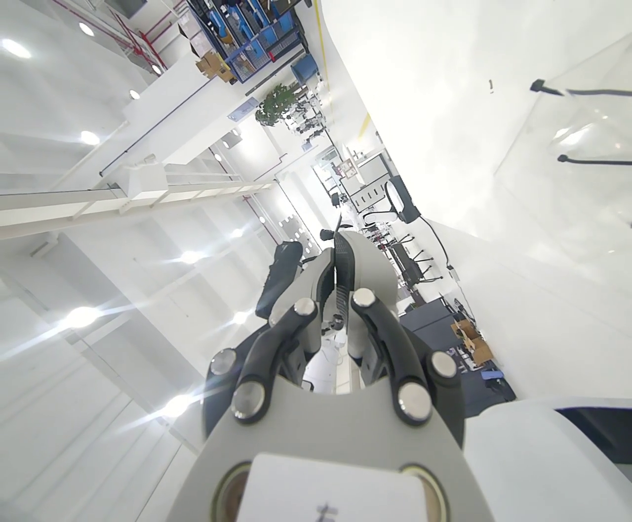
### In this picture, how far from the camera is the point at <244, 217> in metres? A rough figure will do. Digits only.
7.2

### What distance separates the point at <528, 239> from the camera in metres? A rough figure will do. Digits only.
0.3

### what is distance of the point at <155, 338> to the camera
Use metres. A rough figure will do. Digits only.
4.1

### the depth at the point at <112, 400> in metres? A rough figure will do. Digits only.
3.8

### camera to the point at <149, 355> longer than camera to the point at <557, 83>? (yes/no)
yes

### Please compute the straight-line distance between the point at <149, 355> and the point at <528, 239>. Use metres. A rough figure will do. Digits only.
5.8

